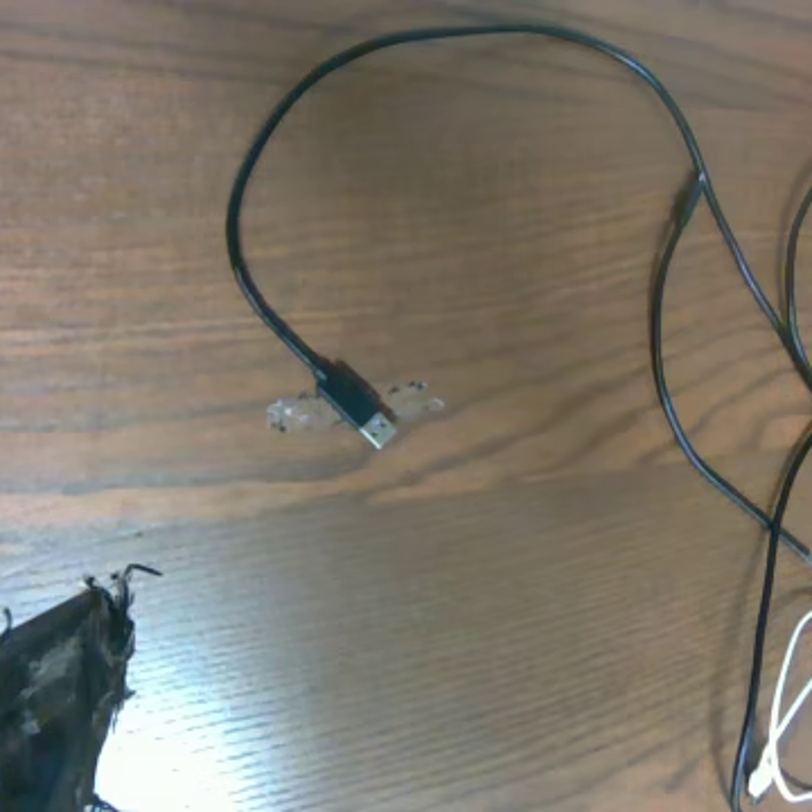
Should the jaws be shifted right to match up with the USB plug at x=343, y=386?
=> No
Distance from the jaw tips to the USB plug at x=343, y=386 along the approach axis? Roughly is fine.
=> ~9 in
